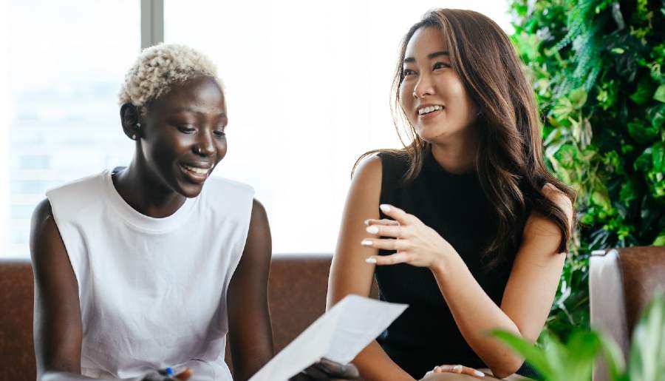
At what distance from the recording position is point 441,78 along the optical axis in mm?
1732

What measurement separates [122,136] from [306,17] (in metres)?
0.94

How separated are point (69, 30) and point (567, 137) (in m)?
2.04

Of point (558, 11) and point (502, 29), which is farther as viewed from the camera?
point (558, 11)

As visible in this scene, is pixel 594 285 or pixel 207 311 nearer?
pixel 207 311

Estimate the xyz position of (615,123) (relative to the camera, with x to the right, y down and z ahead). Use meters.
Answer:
(0.98, -0.23, 2.70)

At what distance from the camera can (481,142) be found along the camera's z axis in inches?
73.2

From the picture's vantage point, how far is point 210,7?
331 centimetres

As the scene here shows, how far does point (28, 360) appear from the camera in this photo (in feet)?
7.21

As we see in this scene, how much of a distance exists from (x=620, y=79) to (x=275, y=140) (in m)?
1.43

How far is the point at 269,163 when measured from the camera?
3.37 meters

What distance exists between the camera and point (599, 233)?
2797 millimetres

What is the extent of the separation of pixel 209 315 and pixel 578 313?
161cm

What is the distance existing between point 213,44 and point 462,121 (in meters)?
1.80

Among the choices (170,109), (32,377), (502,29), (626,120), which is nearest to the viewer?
(170,109)

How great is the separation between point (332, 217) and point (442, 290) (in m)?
1.88

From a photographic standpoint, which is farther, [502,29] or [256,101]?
[256,101]

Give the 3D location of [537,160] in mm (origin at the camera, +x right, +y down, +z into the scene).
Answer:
(495, -71, 1877)

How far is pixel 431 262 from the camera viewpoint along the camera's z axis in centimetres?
150

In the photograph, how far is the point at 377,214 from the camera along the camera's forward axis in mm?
1828

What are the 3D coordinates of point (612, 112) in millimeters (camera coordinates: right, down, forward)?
(973, -272, 2697)

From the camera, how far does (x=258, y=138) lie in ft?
11.0

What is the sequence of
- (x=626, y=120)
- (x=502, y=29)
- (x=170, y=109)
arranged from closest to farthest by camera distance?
(x=170, y=109)
(x=502, y=29)
(x=626, y=120)
